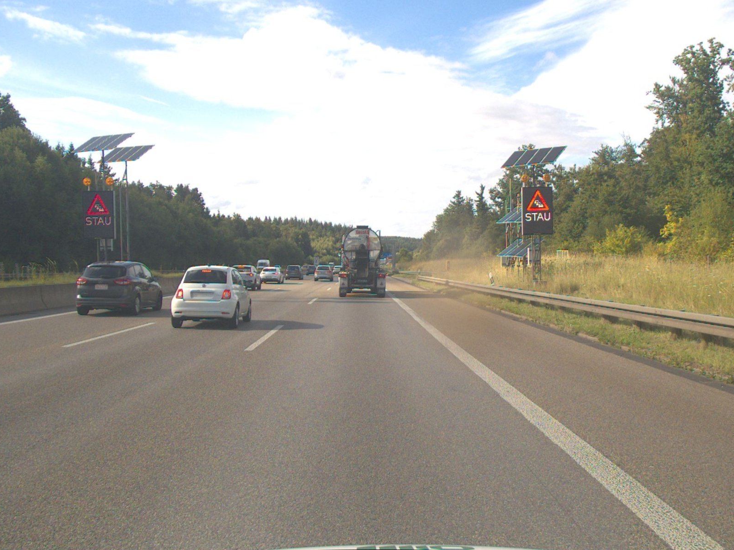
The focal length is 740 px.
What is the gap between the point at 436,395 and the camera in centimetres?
893

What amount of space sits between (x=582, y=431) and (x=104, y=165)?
3086cm

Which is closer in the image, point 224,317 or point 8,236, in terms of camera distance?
point 224,317

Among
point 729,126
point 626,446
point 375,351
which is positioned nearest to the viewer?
point 626,446

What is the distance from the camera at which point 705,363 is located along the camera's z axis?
456 inches

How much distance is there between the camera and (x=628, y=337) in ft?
48.7

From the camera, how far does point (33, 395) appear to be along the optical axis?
28.6 feet

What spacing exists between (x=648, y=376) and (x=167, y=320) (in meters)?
14.3

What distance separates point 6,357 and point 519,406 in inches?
347

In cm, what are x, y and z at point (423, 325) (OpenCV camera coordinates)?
(152, 129, 1990)

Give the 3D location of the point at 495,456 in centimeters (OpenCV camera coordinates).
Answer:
(106, 142, 608)

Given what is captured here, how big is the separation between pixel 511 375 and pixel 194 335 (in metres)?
8.83

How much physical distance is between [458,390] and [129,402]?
3997 mm

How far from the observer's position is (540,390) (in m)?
9.38

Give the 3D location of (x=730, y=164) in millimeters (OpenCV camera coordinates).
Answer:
(31581, -9177, 63975)

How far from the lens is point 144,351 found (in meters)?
13.4

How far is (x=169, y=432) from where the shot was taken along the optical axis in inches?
267

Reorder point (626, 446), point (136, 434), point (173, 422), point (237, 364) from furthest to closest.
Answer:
point (237, 364)
point (173, 422)
point (136, 434)
point (626, 446)

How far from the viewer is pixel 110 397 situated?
8749 mm

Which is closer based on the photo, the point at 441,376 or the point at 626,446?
the point at 626,446

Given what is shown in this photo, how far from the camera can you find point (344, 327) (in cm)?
1894

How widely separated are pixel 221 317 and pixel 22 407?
9.28m

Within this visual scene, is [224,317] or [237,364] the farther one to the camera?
[224,317]
